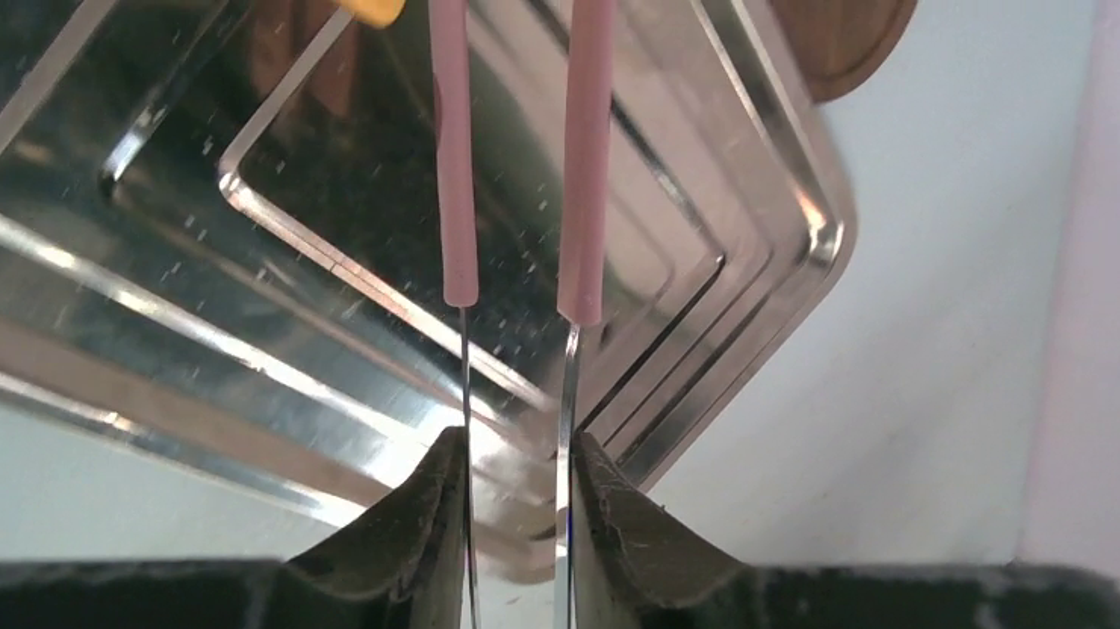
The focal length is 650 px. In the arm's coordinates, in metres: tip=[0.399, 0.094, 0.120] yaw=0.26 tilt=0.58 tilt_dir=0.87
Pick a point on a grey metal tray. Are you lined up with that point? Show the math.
Grey metal tray: pixel (167, 245)
Going straight down, the gripper lands at: (376, 266)
Offset right in the picture ≈ -0.063 m
Offset up in the picture ≈ 0.021 m
Picture right, in the arm's axes = (cos(yaw), sin(yaw)) = (cos(0.26), sin(0.26)) = (0.966, 0.257)
Picture up, in the arm's axes = (-sin(yaw), cos(yaw)) = (-0.257, 0.966)
Move = offset right × picture right + offset up × picture up = -0.063 × (0.966, 0.257) + 0.021 × (-0.257, 0.966) = (-0.066, 0.004) m
Target = tip + move = (0.399, 0.094) + (-0.066, 0.004) = (0.333, 0.098) m
Distance to move = √((-0.066)² + 0.004²) = 0.066 m
Lined up (within 0.02 m)? 0.066 ≥ 0.02, so no
